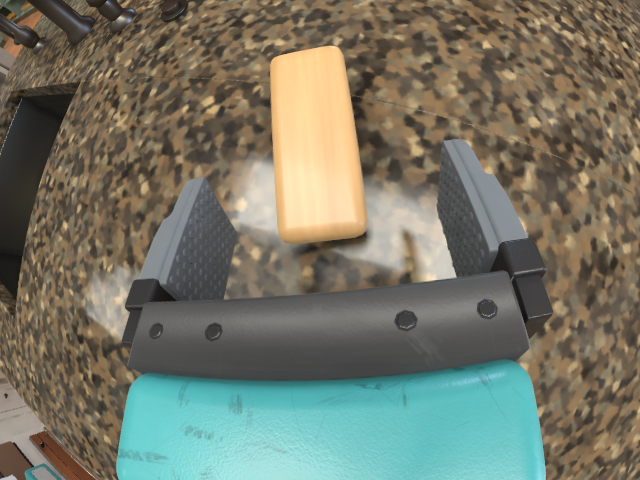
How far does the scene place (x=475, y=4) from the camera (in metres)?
0.23

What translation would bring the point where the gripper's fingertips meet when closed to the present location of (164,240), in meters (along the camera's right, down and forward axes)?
(-0.057, 0.021, -0.028)

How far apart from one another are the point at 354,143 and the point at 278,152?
0.05 metres

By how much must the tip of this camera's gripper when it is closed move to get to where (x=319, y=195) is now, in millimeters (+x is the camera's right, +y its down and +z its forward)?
(-3, -6, 55)

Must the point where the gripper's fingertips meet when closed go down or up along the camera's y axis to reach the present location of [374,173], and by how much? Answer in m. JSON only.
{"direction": "up", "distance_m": 0.028}

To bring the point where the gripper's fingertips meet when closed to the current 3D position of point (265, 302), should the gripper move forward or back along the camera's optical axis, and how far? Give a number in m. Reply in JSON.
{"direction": "back", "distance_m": 0.059}

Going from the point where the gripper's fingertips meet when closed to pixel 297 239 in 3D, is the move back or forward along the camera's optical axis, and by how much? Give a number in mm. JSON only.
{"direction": "forward", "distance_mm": 58}

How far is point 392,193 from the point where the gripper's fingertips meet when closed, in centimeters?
10.3

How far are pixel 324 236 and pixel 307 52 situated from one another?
0.441 ft

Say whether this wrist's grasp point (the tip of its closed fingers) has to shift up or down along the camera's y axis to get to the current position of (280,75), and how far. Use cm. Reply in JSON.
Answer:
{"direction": "up", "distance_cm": 9.6}

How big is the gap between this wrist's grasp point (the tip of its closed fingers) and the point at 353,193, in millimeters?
55

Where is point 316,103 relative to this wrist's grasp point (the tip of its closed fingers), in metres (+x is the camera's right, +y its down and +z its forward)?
(-0.005, -0.069, 0.063)

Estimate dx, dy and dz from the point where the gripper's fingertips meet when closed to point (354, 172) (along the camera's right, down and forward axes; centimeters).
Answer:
(1.8, -2.0, 5.4)

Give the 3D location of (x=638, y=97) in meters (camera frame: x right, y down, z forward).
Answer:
(0.334, -0.150, 0.182)

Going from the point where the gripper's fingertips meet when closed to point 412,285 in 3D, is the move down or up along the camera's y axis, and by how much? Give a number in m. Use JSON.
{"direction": "down", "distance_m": 0.030}

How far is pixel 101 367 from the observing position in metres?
0.25

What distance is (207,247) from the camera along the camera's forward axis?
12.0cm

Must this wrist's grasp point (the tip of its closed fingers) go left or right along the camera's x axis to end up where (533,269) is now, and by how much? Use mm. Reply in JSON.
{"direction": "right", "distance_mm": 51}

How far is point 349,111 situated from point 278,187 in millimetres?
67

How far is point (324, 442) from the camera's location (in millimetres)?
48
